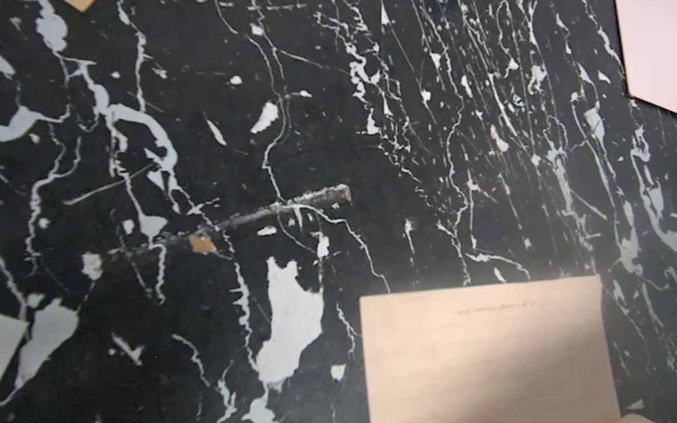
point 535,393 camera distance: 0.196 meters
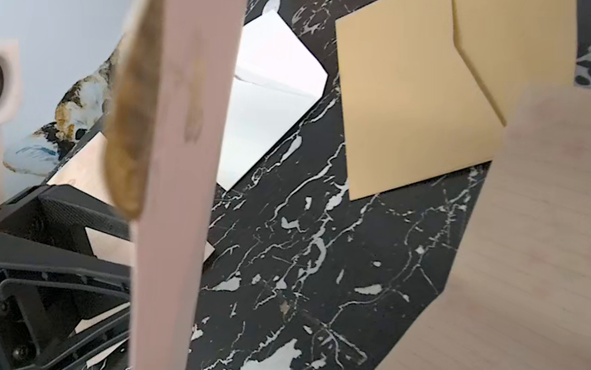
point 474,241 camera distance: 0.286 meters
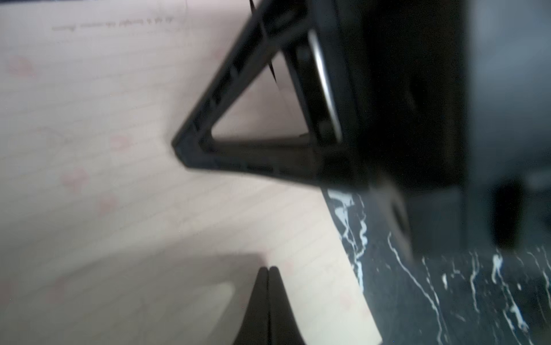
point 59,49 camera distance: 0.089 meters
